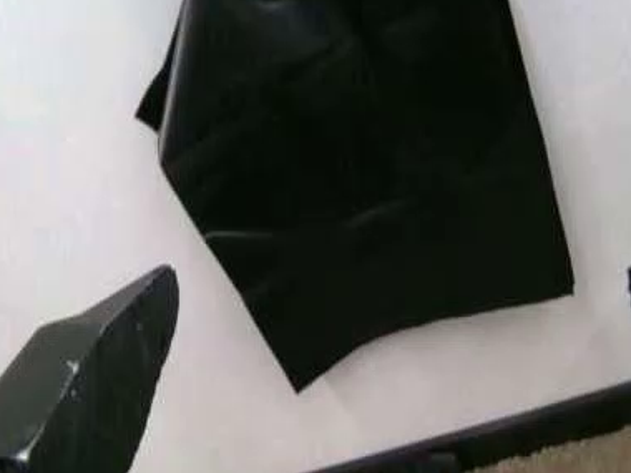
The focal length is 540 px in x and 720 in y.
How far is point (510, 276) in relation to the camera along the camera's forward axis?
19.03 inches

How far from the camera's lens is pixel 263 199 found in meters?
0.482

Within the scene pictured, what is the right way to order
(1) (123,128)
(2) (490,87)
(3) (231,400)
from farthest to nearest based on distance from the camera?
(3) (231,400) > (1) (123,128) > (2) (490,87)

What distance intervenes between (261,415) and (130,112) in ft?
1.072

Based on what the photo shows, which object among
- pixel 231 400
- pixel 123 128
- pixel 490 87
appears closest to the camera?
pixel 490 87

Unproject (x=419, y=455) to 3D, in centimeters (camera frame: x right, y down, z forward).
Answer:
(13.0, 20.6, 65.9)

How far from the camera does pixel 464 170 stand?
0.438m

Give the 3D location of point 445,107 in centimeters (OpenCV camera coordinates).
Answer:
(10.1, -7.5, 41.6)

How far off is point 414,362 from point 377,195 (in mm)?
198

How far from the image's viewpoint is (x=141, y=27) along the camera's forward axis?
18.47 inches

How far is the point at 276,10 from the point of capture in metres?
0.411

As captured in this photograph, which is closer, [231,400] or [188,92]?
[188,92]

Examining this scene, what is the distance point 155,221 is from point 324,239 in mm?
185

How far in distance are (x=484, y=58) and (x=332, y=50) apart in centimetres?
11.3

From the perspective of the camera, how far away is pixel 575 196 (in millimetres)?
478

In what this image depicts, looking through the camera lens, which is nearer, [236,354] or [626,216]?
[626,216]

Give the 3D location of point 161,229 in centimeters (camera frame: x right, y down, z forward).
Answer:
(-15.8, -0.5, 56.6)

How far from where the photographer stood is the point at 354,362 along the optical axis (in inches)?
24.13

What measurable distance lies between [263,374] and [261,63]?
313mm

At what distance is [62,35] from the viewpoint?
1.585ft

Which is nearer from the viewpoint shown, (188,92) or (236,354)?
(188,92)

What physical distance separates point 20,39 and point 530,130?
43.8 centimetres

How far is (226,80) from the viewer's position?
1.444 ft
